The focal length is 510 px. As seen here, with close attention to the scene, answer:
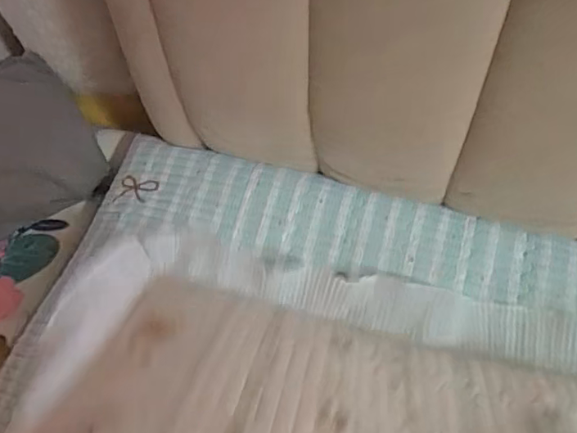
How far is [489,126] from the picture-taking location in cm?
44.0

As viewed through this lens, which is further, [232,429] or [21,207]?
[21,207]

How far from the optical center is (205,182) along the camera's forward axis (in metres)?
0.619

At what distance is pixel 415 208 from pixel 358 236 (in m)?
0.077

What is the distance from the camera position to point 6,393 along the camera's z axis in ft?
1.767

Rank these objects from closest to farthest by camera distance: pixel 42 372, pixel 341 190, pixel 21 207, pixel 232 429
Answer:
pixel 232 429, pixel 42 372, pixel 341 190, pixel 21 207

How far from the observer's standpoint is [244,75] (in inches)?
21.03

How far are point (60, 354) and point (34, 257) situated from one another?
0.276 m

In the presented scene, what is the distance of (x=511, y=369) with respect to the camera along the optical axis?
0.483 m

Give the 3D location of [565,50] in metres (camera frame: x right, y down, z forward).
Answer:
(0.203, -0.122, 0.361)

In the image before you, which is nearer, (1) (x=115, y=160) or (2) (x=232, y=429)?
(2) (x=232, y=429)

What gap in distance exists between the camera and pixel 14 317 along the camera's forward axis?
63.5 cm

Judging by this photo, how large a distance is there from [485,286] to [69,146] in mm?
559

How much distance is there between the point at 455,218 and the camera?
584 millimetres

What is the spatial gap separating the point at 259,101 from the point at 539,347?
0.385 m

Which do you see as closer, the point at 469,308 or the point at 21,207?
the point at 469,308

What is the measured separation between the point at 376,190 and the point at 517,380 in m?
0.240

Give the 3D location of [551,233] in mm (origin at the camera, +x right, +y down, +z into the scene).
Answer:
(294, 18, 570)

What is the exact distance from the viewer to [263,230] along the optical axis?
58.9 cm

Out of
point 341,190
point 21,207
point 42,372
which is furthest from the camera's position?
point 21,207

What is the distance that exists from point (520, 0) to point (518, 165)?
162 millimetres

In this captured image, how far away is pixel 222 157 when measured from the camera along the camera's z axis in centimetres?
63.2

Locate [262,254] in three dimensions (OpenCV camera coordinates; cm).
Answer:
(-2.9, 4.0, 57.7)
